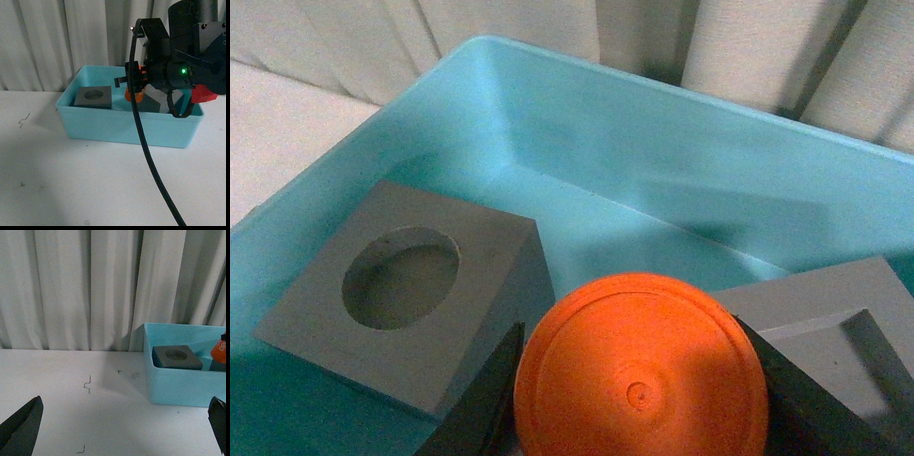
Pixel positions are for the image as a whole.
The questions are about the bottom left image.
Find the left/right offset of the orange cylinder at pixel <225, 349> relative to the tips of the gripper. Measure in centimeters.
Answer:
26.3 centimeters right
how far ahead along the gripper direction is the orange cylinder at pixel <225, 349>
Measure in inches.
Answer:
12.5 inches
